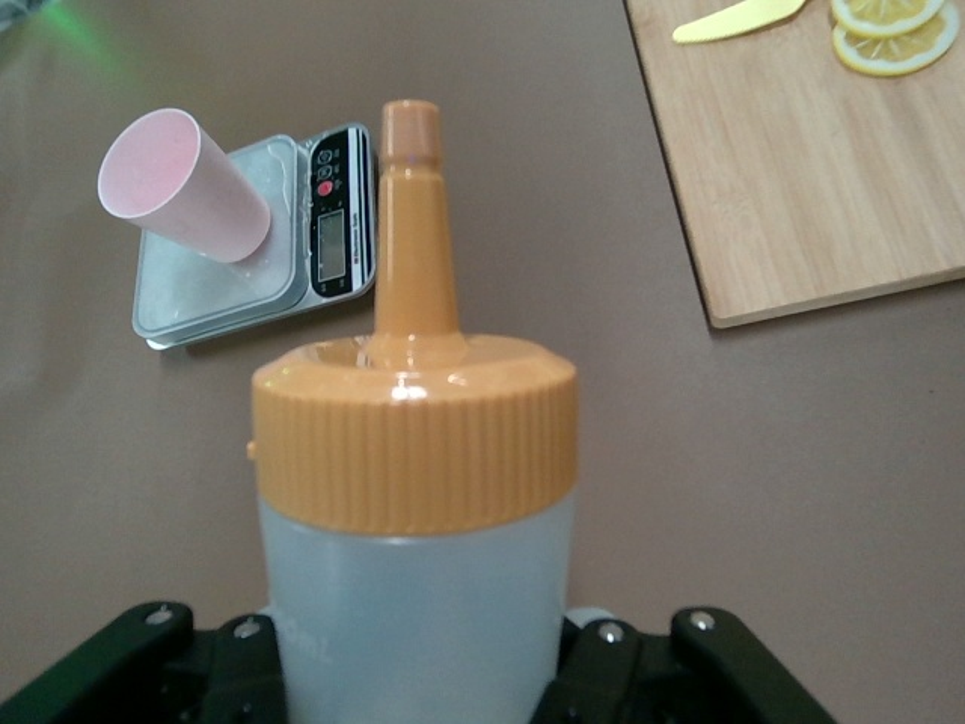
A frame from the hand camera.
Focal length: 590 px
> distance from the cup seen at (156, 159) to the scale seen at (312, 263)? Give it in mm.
116 millimetres
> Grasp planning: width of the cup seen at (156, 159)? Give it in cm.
6.6 centimetres
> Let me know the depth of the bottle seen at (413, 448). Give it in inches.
2.6 inches
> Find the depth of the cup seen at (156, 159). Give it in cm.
37.2 centimetres
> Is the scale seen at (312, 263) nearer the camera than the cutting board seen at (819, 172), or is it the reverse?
The cutting board
